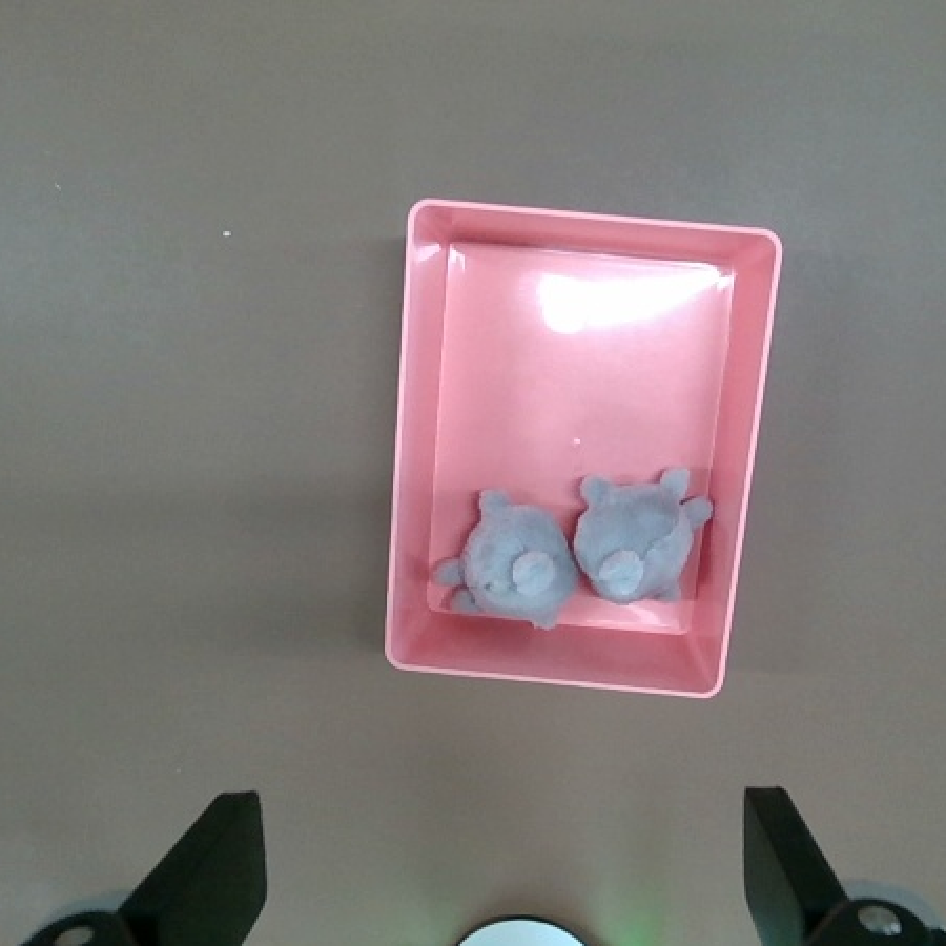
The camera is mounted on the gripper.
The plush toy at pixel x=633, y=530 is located 43.2 centimetres from the end effector's fingertips.
